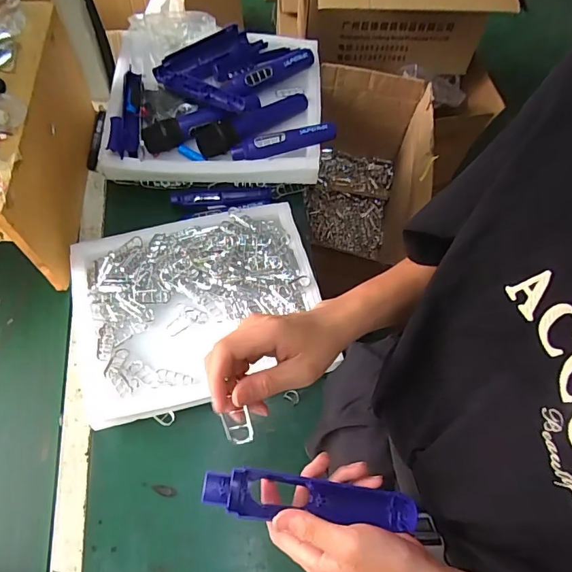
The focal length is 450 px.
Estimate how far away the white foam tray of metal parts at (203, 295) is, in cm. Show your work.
Opposite edges: (74, 341), (318, 286)
True span: about 36.9 cm
Apparent span = sqrt((318 - 74)^2 + (341 - 286)^2) = 250 px
Depth = focal length * true span / apparent span = 450 * 36.9 / 250 = 66.4 cm
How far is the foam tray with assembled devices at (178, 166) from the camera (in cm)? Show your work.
Opposite edges: (108, 100), (321, 98)
True span: about 36.5 cm
Apparent span = sqrt((321 - 108)^2 + (100 - 98)^2) = 213 px
Depth = focal length * true span / apparent span = 450 * 36.5 / 213 = 77.1 cm
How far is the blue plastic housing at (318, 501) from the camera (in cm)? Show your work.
Opposite edges: (203, 486), (418, 517)
True span: about 18.0 cm
Apparent span = sqrt((418 - 203)^2 + (517 - 486)^2) = 217 px
Depth = focal length * true span / apparent span = 450 * 18.0 / 217 = 37.3 cm
